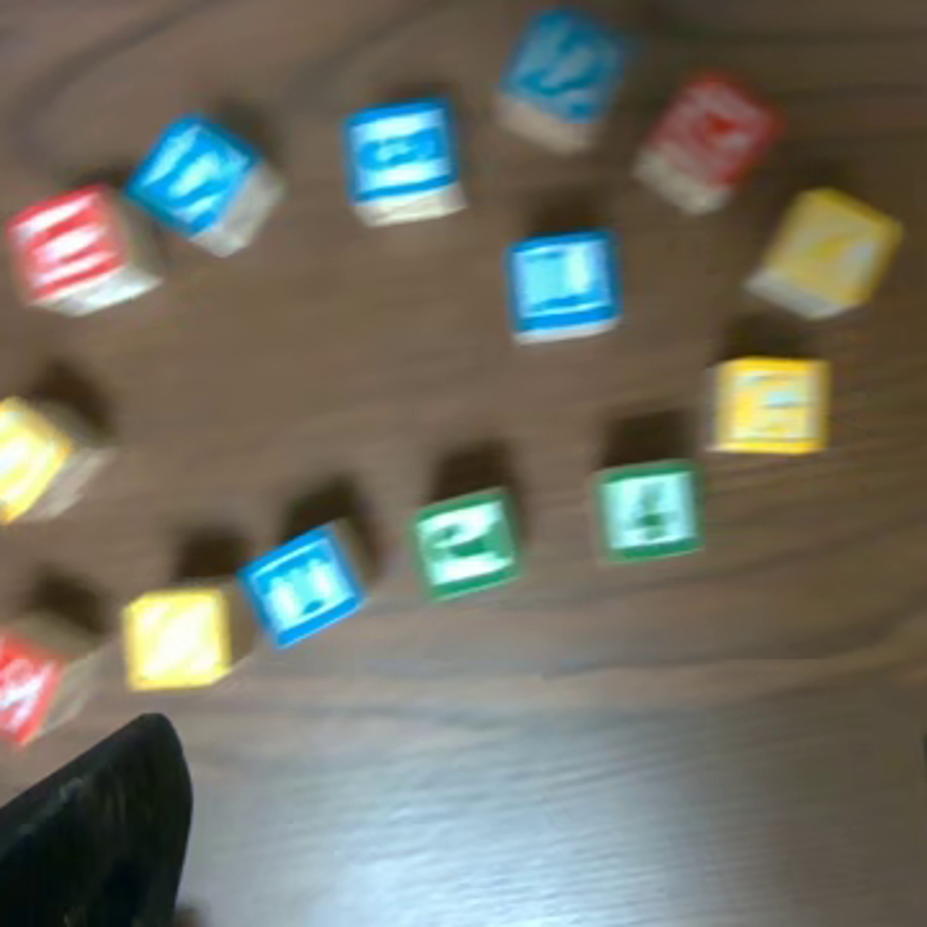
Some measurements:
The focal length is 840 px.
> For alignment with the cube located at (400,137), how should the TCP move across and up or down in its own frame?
4.5 centimeters to the left, 5.3 centimeters up
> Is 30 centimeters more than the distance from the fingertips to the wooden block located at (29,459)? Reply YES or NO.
YES
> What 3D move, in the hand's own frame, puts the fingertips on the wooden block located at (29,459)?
17.0 centimeters to the left, 4.5 centimeters down, 18.1 centimeters forward
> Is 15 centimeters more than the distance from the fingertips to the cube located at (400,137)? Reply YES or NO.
NO
